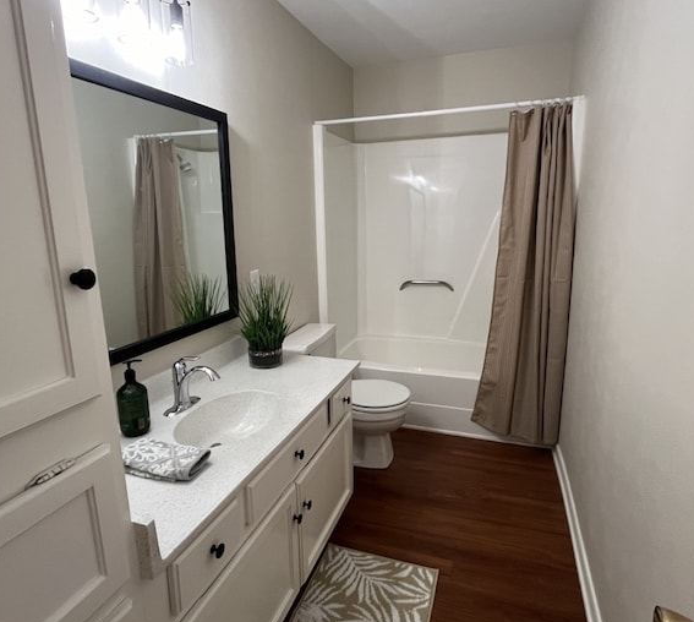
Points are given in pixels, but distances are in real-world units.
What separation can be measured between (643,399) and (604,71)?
1380 mm

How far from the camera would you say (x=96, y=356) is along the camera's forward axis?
670 mm

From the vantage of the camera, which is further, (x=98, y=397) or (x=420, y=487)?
(x=420, y=487)

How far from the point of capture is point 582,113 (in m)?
2.18

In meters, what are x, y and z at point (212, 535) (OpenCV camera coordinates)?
(-0.31, 0.52, 1.04)

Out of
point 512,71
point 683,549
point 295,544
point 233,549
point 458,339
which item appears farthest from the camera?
point 458,339

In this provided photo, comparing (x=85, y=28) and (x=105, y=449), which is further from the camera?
(x=85, y=28)

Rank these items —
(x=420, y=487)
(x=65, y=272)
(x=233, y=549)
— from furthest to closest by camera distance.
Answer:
(x=420, y=487) → (x=233, y=549) → (x=65, y=272)

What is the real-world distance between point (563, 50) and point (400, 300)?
6.52ft

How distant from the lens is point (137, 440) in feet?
4.37

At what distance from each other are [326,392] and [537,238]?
1.50 metres

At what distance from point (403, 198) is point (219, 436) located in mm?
2372

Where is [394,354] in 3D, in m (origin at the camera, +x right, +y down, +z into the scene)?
(0.39, 0.35, 3.56)

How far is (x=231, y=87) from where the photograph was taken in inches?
73.4

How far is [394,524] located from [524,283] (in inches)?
56.7

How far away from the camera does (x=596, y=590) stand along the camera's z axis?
149cm

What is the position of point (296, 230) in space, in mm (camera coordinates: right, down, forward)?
(-286, -461, 2497)

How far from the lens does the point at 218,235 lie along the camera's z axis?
1821 mm

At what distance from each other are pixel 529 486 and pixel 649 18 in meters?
2.04

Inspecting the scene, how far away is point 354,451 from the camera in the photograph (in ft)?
8.20

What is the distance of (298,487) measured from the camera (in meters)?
1.46

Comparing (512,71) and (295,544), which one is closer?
(295,544)

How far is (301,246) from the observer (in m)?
2.57
